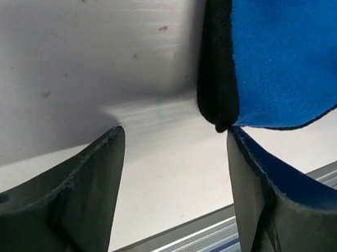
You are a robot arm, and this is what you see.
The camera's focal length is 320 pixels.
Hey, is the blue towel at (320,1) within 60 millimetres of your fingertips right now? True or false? false
